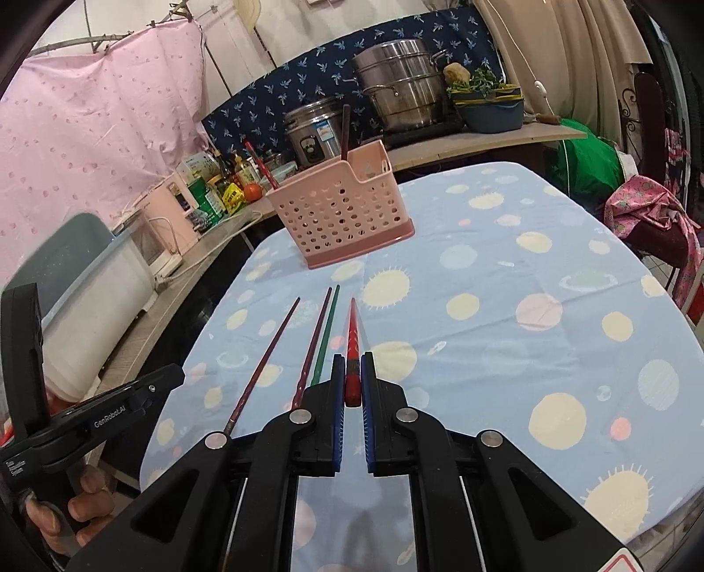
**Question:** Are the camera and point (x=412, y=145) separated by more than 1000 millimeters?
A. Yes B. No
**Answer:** B.

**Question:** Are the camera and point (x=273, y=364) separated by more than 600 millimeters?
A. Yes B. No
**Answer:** B.

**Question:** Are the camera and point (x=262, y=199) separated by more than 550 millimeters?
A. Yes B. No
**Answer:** A.

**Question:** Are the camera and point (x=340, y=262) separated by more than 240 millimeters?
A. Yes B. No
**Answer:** A.

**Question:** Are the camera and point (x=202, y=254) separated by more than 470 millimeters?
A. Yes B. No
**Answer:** A.

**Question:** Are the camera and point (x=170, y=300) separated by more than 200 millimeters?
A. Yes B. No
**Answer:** A.

